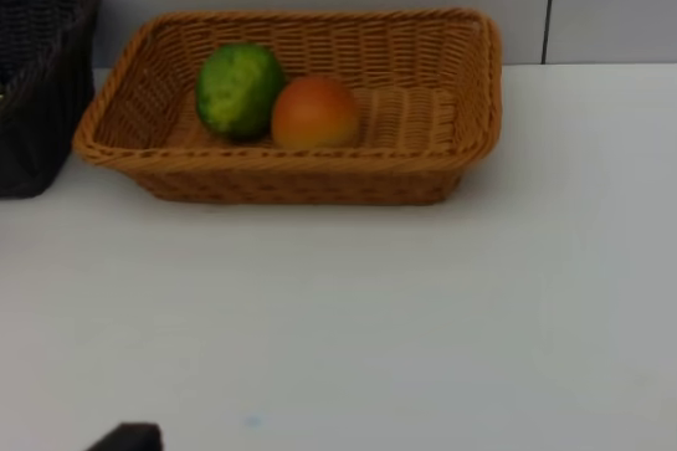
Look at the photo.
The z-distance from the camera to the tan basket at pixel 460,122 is 54.7 cm.
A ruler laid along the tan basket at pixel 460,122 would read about 28.5 cm.
